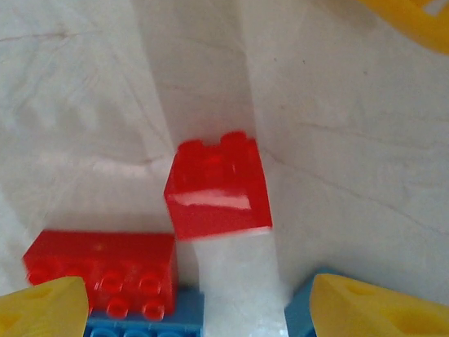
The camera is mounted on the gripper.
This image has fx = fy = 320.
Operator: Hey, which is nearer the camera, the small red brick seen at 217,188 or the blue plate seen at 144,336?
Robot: The nearer one is the small red brick.
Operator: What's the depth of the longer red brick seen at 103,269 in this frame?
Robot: I'd estimate 5 in.
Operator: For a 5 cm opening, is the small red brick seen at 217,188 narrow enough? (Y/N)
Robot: Y.
